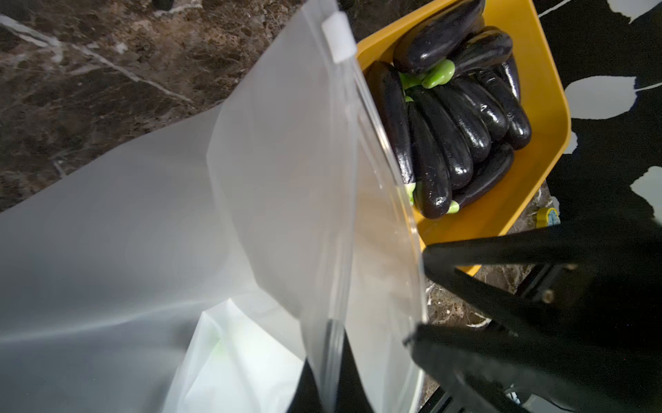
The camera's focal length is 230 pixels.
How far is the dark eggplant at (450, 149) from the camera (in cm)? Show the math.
Actual span ≈ 13.0 cm
Endpoints: (421, 86), (467, 183)
Span in pixels = √((467 − 421)² + (183 − 86)²) = 107 px
Distance from the camera = focal length × actual span ÷ span in pixels = 230 × 13.0 ÷ 107 = 27.9 cm
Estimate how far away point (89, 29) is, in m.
0.189
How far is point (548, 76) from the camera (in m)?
0.345
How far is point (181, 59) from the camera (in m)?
0.215
